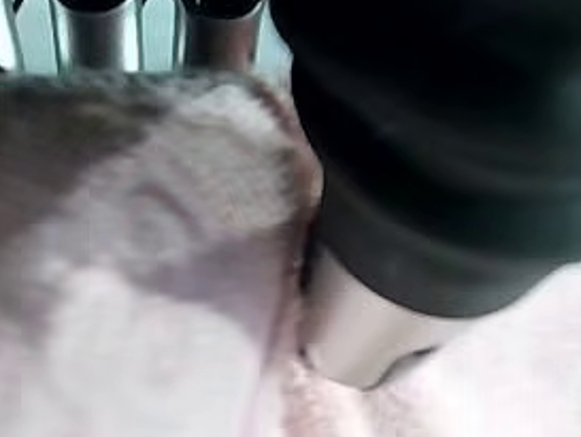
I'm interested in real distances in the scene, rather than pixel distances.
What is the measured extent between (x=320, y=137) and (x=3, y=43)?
0.079m

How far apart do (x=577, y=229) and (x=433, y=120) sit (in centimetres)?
2.0

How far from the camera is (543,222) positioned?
66mm

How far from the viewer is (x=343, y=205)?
0.263ft

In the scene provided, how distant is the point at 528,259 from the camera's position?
2.80 inches

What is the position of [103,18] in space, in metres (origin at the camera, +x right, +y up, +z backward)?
(-0.035, 0.038, -0.123)

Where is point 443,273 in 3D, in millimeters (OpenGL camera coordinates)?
(17, -6, -79)

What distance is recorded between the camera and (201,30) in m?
0.125

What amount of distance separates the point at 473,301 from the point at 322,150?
0.092 feet

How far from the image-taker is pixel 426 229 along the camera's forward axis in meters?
0.070

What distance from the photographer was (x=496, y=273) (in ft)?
0.249

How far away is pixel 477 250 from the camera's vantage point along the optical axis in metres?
0.070

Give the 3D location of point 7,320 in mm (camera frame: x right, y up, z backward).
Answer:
(-52, -19, -117)

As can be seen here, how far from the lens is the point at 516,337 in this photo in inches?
5.63

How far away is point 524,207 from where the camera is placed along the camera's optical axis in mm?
65
